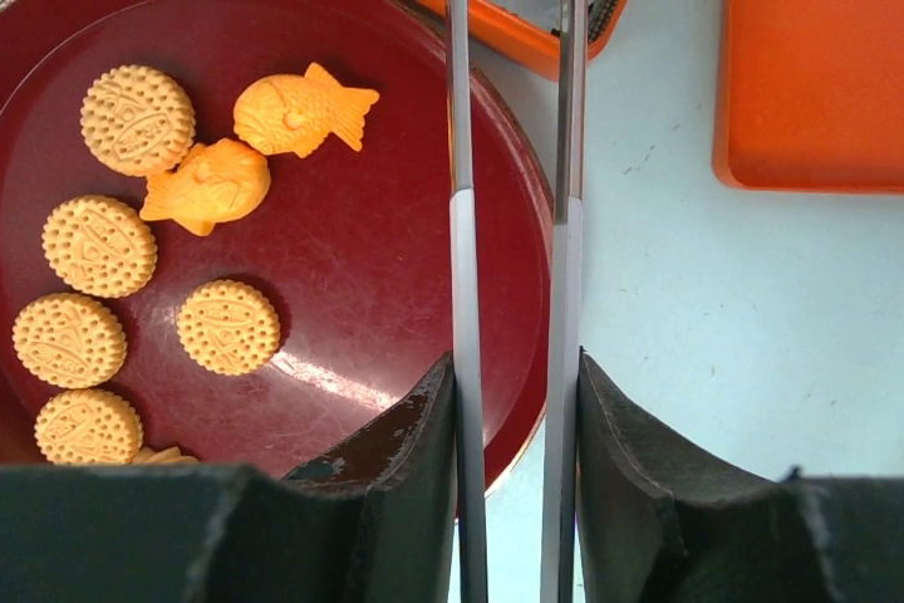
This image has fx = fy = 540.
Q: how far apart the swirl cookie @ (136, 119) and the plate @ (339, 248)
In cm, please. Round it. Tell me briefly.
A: The distance from the swirl cookie @ (136, 119) to the plate @ (339, 248) is 10 cm.
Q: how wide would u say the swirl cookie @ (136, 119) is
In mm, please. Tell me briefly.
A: The swirl cookie @ (136, 119) measures 49 mm across.
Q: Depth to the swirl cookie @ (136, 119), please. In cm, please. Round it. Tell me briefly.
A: Along the camera's viewing axis, the swirl cookie @ (136, 119) is 24 cm out.
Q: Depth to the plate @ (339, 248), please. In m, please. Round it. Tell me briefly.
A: Along the camera's viewing axis, the plate @ (339, 248) is 0.27 m out.
